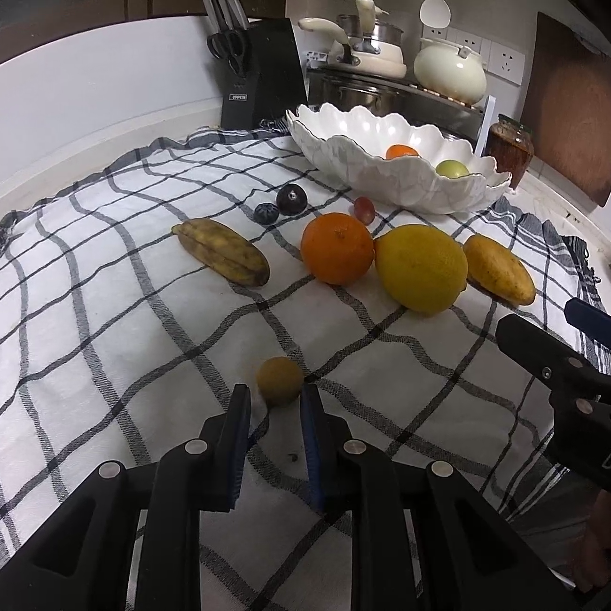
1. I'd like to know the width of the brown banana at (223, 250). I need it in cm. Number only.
2.9
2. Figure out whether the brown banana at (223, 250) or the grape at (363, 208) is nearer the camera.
brown banana
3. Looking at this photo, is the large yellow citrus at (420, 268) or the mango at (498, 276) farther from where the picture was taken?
mango
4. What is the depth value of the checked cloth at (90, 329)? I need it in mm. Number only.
162
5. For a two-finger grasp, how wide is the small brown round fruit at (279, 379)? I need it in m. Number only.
0.023
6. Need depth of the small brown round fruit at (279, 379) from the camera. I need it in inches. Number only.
5.1
